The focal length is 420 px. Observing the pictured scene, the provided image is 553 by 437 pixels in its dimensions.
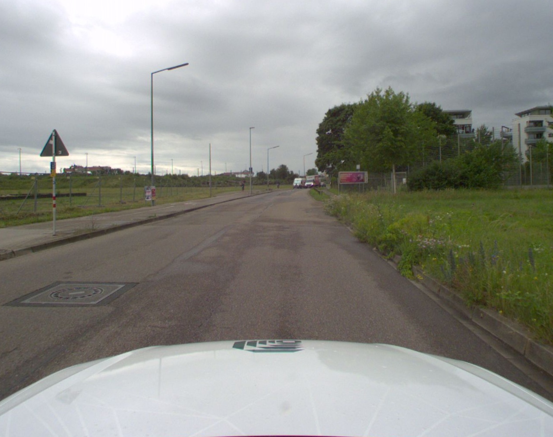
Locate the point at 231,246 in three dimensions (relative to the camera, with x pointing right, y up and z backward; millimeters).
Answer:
(-1050, -602, -9634)

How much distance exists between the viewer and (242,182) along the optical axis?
2779 inches

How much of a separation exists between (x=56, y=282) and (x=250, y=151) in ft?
162

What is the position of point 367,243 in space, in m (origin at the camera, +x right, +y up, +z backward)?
(2.11, -0.56, -10.07)

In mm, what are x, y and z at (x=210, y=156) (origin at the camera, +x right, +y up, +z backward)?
(-6833, 6345, -42624)

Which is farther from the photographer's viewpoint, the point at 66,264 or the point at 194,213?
the point at 194,213

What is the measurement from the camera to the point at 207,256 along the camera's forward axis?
8393 millimetres

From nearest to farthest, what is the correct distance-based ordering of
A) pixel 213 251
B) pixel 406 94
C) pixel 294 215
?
pixel 213 251
pixel 294 215
pixel 406 94

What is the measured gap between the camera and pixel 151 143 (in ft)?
84.9

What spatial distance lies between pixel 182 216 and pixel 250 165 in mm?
36425

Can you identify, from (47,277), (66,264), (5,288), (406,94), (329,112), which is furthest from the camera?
(329,112)

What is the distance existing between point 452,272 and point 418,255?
68.7 inches

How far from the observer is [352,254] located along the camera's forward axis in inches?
345

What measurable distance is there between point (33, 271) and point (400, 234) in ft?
22.3

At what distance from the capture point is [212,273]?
6944 mm

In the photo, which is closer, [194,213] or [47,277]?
[47,277]

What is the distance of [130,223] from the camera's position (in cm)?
1478

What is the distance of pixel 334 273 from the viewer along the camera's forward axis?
7.01 metres

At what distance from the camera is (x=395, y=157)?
27939 millimetres

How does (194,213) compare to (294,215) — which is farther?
(194,213)

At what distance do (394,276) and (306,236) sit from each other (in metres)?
4.89

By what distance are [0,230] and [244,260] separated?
8.60 metres

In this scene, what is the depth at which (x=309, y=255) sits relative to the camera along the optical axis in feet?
28.4
